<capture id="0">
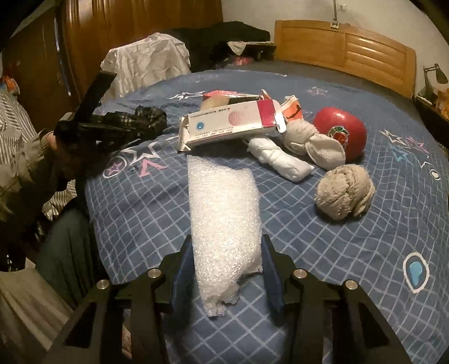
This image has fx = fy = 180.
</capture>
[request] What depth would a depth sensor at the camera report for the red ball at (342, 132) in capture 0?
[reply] Around 0.178 meters.
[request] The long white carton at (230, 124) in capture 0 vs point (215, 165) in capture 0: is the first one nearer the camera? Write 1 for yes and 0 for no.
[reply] 0
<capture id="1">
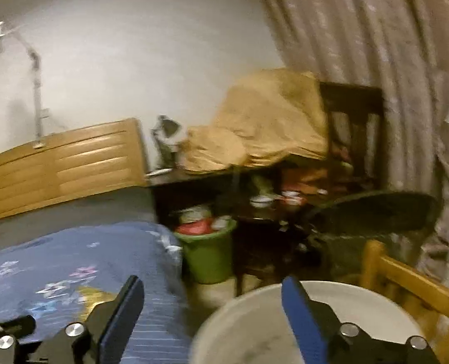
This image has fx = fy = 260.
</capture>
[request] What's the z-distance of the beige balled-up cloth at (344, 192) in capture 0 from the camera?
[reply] Around 0.123 meters.
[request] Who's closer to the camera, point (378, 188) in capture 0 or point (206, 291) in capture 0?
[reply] Point (206, 291) in capture 0.
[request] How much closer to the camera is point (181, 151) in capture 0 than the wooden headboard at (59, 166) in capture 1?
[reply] 1.422 meters.
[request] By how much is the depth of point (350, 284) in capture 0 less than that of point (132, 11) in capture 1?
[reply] 1.723 meters.
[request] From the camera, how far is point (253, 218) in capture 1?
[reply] Around 1.003 meters.
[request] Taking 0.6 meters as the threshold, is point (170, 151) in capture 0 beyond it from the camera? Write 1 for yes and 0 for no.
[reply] 0
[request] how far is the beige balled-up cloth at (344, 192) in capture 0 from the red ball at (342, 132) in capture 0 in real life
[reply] Around 0.100 meters.
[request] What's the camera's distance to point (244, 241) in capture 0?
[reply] Around 0.111 meters.
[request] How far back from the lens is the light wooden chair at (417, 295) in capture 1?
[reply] Around 0.287 meters.
